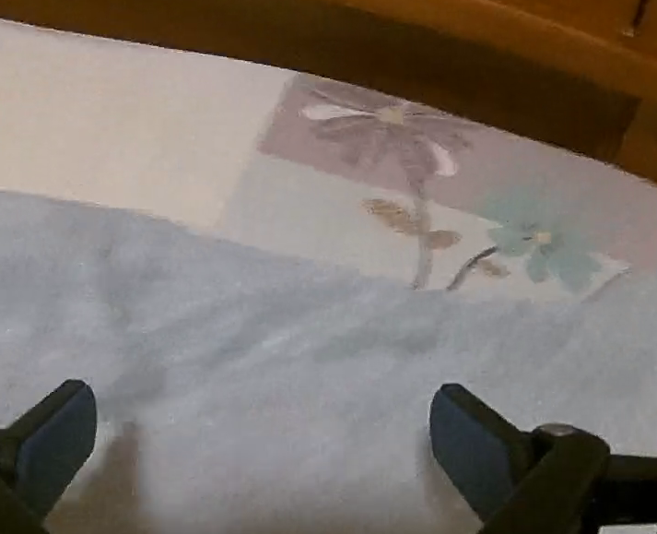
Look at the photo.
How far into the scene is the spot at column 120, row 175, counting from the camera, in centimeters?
Approx. 27.8 cm
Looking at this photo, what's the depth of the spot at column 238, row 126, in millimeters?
Approx. 317 mm
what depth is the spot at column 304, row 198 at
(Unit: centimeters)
Approx. 29.0 cm
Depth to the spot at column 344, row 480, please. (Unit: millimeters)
Approx. 174 mm
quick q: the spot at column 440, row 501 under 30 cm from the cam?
Yes
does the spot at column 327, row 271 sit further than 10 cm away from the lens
Yes
